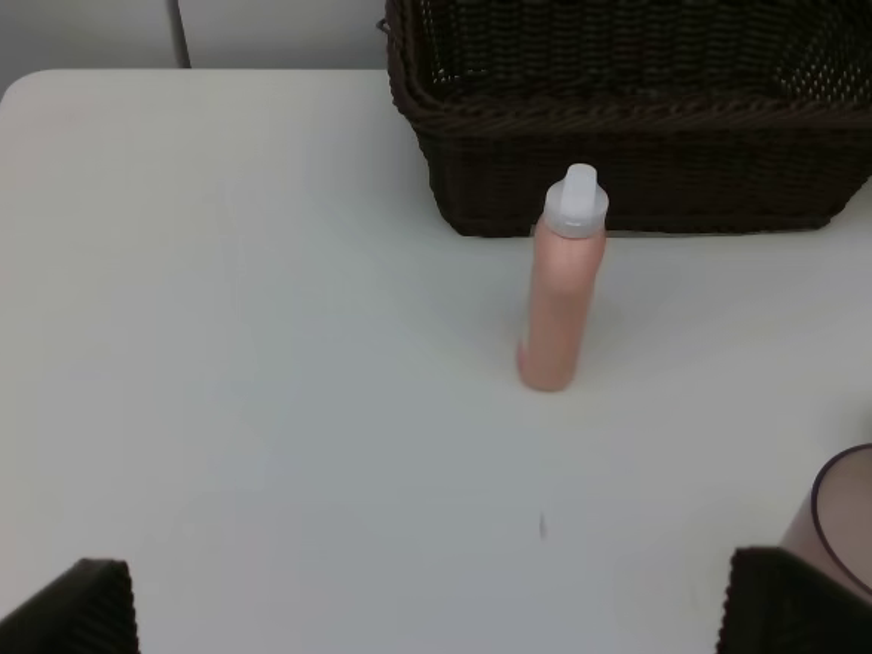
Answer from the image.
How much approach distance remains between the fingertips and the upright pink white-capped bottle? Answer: 288 millimeters
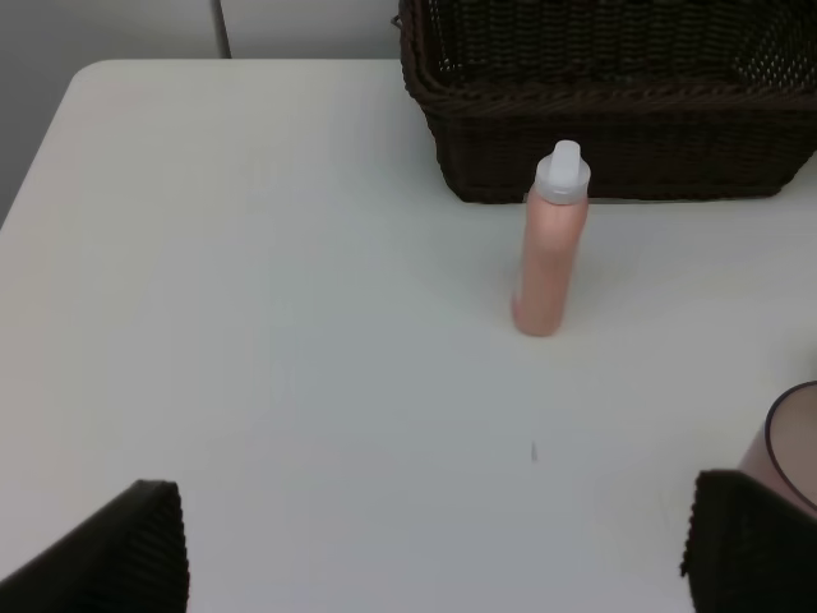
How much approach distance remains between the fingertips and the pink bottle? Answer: 286 millimeters
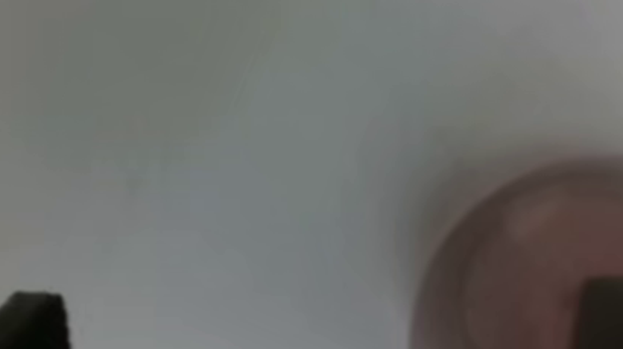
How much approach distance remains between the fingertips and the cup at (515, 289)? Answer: 27 millimeters
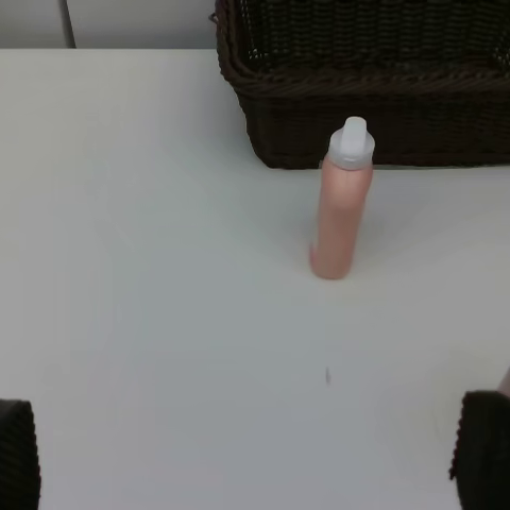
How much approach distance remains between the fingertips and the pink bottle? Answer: 286 millimeters
